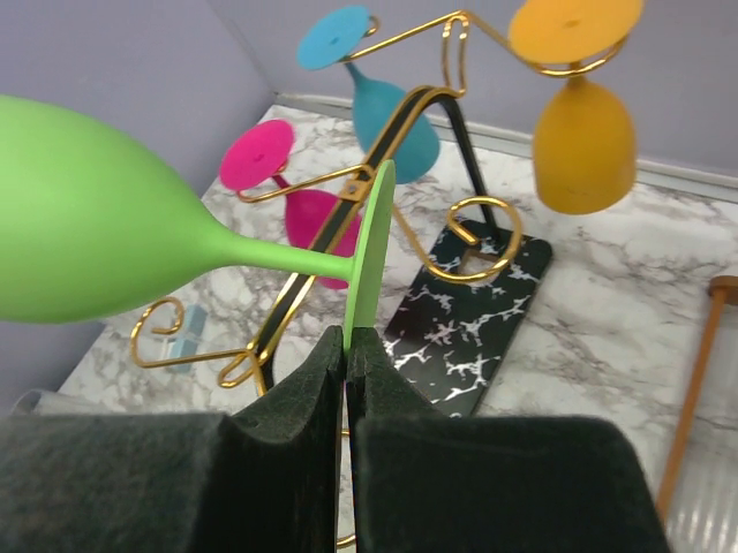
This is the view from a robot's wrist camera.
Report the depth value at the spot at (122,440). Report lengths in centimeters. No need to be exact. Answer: 3 centimeters
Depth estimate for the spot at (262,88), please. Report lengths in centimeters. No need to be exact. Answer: 93 centimeters
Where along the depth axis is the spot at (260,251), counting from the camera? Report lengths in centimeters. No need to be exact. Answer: 16 centimeters
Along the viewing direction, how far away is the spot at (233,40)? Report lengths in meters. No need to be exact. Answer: 0.85 meters
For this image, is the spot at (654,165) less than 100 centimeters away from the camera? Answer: yep
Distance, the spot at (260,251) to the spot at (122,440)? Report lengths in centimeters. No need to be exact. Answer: 13 centimeters
